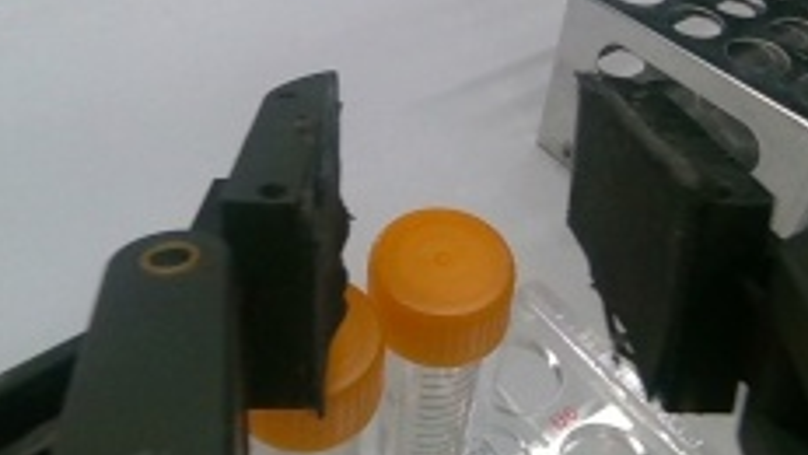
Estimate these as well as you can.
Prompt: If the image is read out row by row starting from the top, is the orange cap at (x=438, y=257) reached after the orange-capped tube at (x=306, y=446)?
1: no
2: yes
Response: 1

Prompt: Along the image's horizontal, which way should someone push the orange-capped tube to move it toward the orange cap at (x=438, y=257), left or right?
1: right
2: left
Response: 1

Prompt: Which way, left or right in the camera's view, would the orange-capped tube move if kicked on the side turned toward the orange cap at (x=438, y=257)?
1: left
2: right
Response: 1

